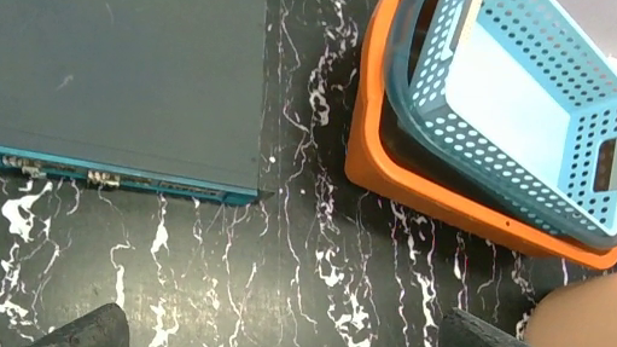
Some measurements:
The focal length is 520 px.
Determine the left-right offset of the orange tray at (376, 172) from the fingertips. 3.5 in to the right
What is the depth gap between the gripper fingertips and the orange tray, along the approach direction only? 12.5 in
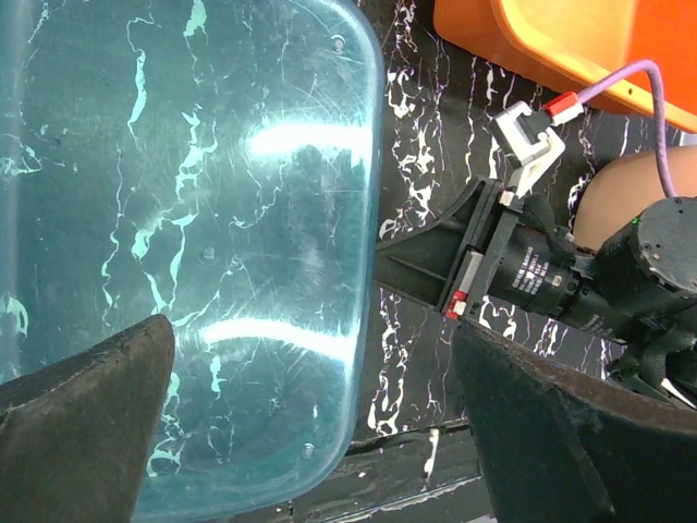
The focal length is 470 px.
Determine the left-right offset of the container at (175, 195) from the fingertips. 4.0 in to the left
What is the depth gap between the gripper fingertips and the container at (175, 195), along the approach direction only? 6.8 in
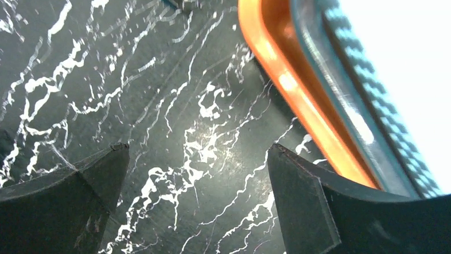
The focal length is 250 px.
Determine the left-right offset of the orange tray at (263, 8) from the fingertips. 1.9 in to the right
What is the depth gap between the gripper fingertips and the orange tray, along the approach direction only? 3.8 in
